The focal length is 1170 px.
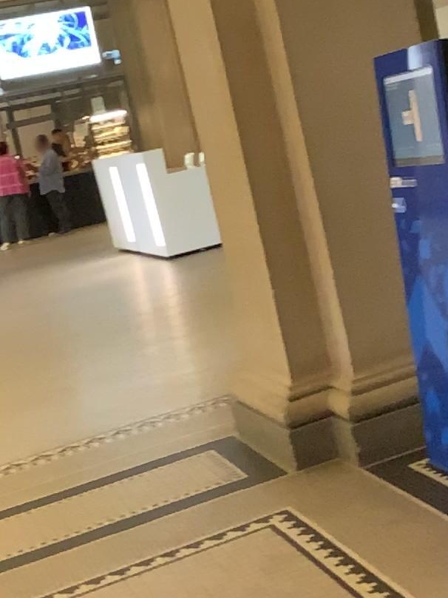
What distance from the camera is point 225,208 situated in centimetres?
451

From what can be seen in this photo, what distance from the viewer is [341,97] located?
4.23 m

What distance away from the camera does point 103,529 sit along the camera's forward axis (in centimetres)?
417

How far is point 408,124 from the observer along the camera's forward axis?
3.59 meters

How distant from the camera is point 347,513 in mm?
3749

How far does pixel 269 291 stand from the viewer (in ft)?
14.5

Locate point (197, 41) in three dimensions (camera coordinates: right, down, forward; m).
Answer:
(-0.10, -0.97, 4.40)

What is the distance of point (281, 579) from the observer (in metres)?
3.37

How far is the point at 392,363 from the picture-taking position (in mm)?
4202

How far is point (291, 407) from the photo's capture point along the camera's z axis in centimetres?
446
